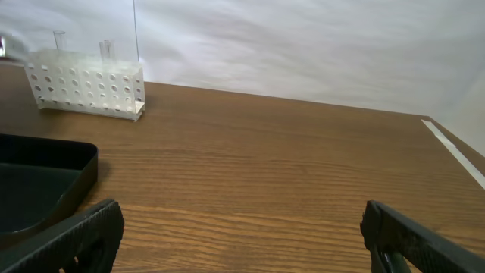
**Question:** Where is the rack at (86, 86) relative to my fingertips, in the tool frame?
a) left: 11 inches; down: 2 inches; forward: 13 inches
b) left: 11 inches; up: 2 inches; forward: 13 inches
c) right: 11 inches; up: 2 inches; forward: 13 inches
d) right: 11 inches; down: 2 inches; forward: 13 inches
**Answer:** a

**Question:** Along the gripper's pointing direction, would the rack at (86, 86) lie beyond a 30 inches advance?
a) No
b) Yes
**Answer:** a

